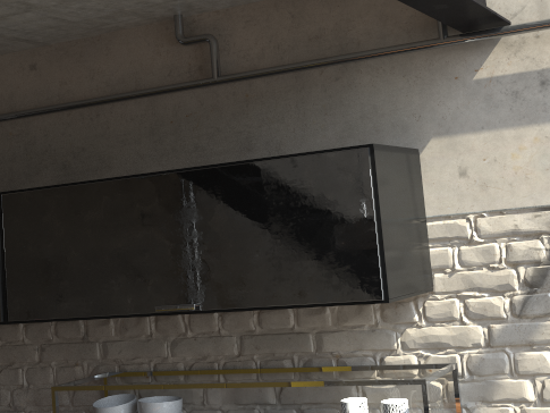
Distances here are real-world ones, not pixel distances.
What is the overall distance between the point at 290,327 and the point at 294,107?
70 centimetres

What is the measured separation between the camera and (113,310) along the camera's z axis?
120 inches

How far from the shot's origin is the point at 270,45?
322 centimetres

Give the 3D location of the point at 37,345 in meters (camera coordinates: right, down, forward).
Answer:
(-0.85, 0.50, 3.67)

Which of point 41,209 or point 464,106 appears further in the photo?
point 41,209

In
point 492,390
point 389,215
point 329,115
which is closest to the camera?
point 389,215

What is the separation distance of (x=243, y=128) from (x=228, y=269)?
594 millimetres

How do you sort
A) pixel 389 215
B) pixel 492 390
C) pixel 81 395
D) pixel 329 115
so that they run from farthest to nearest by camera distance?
pixel 81 395
pixel 329 115
pixel 492 390
pixel 389 215

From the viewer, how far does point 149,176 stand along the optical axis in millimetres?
2983

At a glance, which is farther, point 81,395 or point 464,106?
point 81,395

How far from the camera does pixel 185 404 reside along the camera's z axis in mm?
3358

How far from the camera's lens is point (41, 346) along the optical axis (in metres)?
3.66

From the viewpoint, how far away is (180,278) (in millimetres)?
2937

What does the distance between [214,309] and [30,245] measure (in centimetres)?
69

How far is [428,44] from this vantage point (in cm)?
293

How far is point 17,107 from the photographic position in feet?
12.1

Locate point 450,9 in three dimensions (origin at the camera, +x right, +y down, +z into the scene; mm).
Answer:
(460, -514, 2590)

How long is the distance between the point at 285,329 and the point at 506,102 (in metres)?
1.00

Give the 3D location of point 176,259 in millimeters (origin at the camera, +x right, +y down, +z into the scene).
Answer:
(-287, 151, 2943)

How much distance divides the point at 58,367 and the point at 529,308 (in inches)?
66.7

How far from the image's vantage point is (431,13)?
261cm

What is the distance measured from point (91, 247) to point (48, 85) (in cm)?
84

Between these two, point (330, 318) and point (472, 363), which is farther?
point (330, 318)
